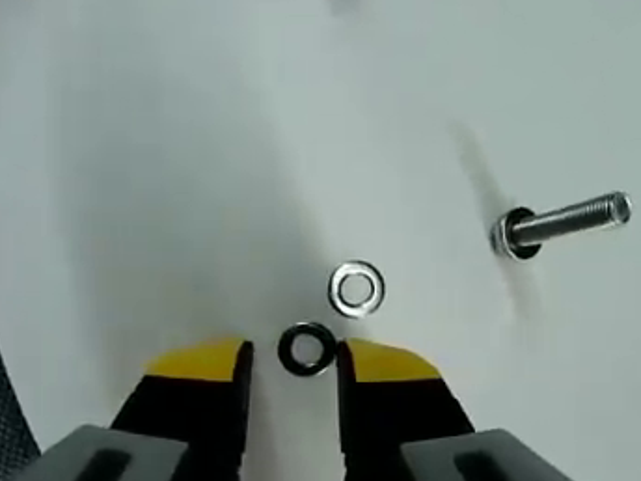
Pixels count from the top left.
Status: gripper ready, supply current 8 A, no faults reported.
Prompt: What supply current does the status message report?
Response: 8 A

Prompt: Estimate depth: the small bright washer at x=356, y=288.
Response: 0.136 meters.

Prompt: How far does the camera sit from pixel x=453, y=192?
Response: 0.143 meters.

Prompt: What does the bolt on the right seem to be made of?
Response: Shiny metal

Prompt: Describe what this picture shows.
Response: A gripper with yellow and black fingers is positioned around a dark ring on a pale surface, with a shiny washer next to it and a metal bolt standing to the right.

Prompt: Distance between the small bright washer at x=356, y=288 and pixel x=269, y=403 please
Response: 0.051 meters.

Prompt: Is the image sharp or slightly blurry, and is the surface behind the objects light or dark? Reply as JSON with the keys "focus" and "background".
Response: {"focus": "slightly blurry", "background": "light"}

